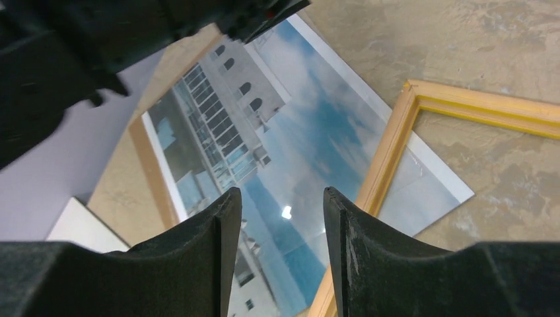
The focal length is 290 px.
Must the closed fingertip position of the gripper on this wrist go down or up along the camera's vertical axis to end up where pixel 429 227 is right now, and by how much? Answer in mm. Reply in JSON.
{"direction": "down", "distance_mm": 44}

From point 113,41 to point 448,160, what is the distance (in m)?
0.28

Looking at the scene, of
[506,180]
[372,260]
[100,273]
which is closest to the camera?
[100,273]

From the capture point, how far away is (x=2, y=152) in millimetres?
142

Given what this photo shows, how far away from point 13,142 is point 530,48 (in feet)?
1.30

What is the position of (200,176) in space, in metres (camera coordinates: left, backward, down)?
(0.117, -0.396, 0.018)

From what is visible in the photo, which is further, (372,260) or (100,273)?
(372,260)

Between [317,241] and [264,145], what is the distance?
13.5cm

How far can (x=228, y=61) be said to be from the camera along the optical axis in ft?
1.42

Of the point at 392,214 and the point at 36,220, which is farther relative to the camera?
the point at 36,220

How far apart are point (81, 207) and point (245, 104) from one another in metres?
0.36

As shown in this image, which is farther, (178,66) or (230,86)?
(178,66)

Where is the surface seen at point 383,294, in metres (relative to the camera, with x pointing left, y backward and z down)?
(-0.021, -0.061, 0.028)

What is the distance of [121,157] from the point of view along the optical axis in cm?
49.3

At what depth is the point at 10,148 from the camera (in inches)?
5.65

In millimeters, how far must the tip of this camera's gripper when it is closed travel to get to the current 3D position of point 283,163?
194

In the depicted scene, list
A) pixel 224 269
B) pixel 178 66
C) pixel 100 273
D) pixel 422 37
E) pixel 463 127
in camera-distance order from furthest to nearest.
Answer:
pixel 178 66, pixel 422 37, pixel 463 127, pixel 224 269, pixel 100 273

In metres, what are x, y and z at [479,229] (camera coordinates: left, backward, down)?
(-0.167, -0.245, 0.057)

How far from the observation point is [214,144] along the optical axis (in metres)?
0.40

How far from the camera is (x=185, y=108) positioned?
44.8 cm

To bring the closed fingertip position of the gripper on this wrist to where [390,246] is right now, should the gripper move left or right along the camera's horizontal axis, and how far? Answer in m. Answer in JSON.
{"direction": "right", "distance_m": 0.029}

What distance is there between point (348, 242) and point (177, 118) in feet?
1.36

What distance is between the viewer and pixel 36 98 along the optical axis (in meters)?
0.14

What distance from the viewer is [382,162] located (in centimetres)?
27.4

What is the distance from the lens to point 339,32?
0.36m

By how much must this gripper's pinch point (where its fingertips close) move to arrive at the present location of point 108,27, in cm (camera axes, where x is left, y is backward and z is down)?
(9.7, -0.9, -9.1)

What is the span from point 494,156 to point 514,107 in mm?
45
